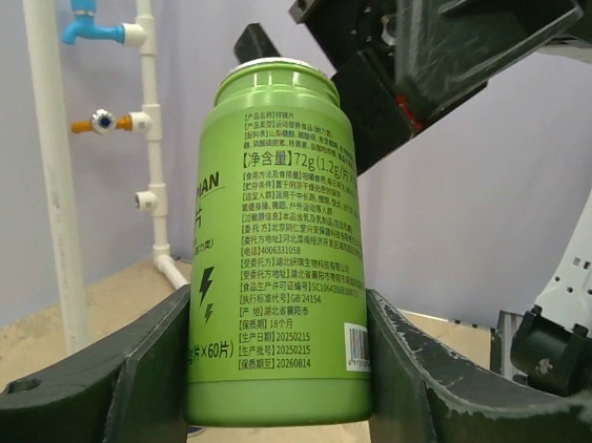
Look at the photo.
the green bottle near 278,351 how wide
A) 45 millimeters
B) 22 millimeters
=> A
What depth does the camera see the green bottle near 278,351 at?
A) 102 millimeters
B) 57 millimeters
=> A
